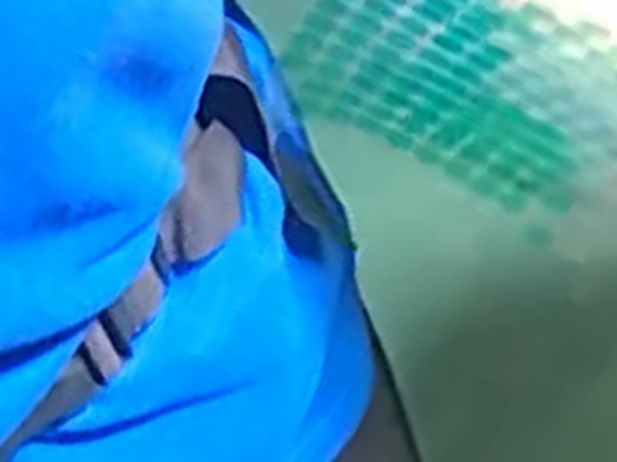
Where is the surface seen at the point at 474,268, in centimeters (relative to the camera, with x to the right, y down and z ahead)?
(16.5, 3.7, 139.6)

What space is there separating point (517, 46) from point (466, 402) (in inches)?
37.64

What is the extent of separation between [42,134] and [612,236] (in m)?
1.109

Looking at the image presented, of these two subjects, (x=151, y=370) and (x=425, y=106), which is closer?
(x=151, y=370)

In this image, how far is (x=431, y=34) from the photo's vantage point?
0.467 metres

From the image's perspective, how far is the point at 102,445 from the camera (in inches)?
16.98

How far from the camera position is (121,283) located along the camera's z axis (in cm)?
38.4

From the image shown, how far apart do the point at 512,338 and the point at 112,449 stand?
3.223 feet

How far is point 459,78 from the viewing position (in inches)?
19.25

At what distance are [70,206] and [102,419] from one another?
0.380 feet

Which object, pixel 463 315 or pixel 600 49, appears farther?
pixel 463 315

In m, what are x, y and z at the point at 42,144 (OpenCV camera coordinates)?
(-0.055, -0.018, 0.295)

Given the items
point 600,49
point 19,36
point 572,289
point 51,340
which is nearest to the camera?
point 19,36

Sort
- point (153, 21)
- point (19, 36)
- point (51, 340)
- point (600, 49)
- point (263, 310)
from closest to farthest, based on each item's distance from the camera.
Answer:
point (19, 36)
point (153, 21)
point (51, 340)
point (600, 49)
point (263, 310)

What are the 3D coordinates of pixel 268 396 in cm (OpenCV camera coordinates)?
(-1.4, 5.9, 50.0)

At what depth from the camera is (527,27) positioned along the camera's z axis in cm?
42.8

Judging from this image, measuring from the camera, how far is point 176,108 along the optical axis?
14.55 inches

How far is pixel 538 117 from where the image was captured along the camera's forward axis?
49.2 cm

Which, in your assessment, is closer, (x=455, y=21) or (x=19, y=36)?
(x=19, y=36)

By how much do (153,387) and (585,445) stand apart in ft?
3.161

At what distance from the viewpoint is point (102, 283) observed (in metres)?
0.375

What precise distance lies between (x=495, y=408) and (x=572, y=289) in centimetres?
14.0

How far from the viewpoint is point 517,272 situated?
1390 millimetres
